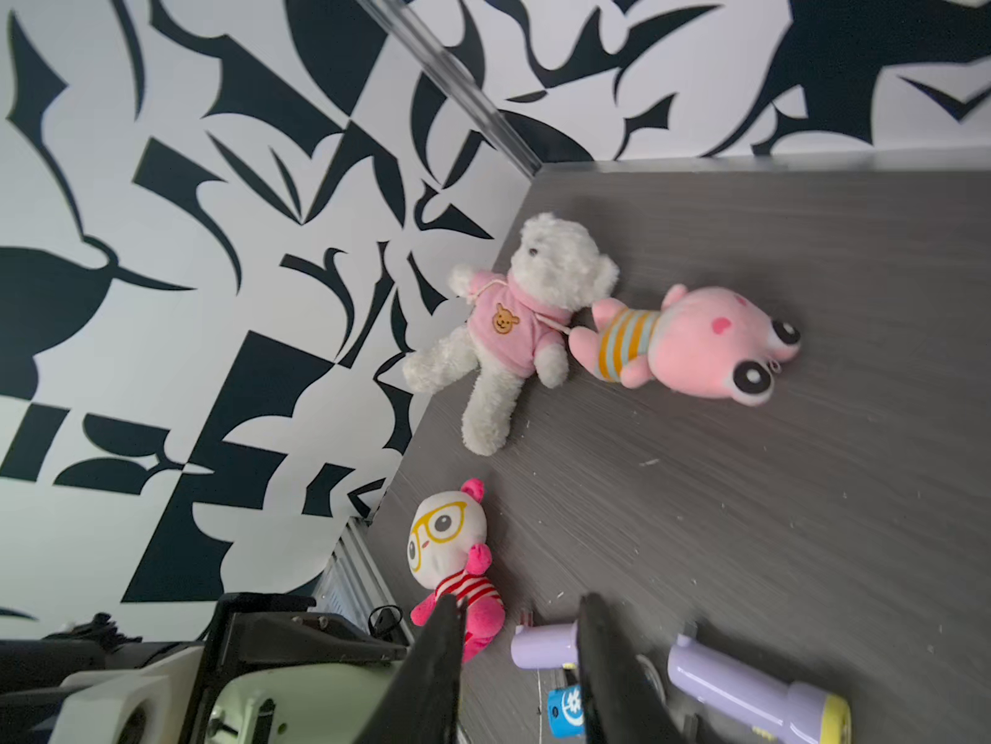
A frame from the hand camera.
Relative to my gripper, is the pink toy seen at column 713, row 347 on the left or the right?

Right

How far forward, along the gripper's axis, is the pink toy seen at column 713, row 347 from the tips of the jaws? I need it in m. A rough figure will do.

~0.27 m

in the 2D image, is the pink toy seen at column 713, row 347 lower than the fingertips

No

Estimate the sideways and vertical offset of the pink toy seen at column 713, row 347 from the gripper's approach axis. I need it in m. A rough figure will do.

0.16 m to the right; 0.05 m down

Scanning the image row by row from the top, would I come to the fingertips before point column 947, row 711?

Yes

